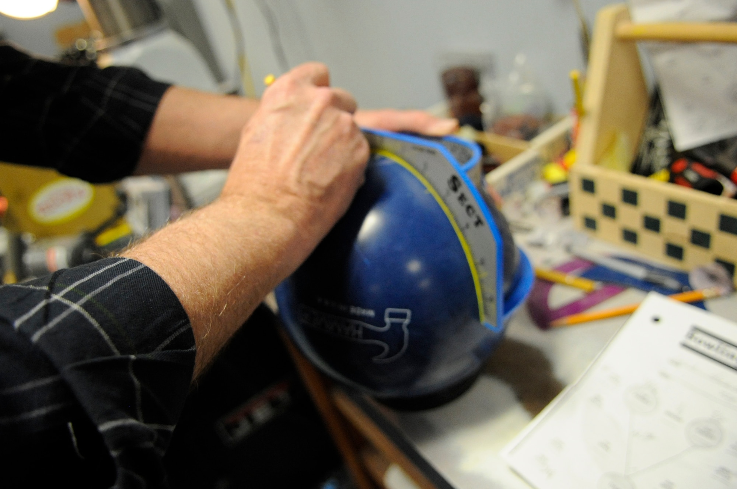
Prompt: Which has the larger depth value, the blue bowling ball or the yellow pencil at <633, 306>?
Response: The yellow pencil.

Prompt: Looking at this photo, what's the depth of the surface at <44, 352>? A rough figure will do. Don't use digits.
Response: Three hundred twenty-nine millimetres.

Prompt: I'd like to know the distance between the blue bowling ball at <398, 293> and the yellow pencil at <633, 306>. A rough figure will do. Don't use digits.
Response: Two hundred fifty-seven millimetres.

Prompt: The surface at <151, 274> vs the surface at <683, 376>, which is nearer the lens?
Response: The surface at <151, 274>.

